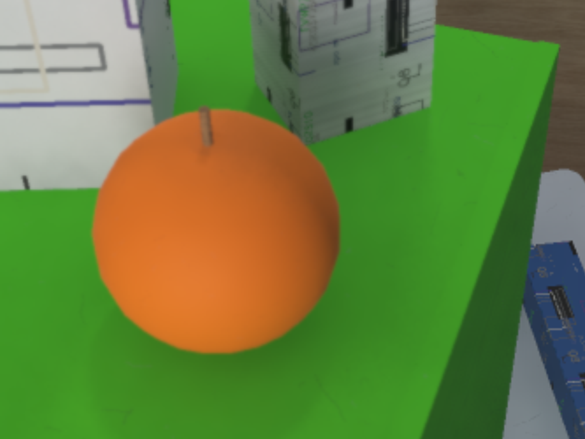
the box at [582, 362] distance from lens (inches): 34.0
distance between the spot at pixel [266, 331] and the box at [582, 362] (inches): 25.0
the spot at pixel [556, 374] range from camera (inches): 34.5
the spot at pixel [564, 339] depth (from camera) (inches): 34.7
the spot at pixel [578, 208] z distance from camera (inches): 41.1
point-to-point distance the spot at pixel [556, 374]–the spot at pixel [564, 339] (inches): 1.1
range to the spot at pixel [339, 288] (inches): 12.4
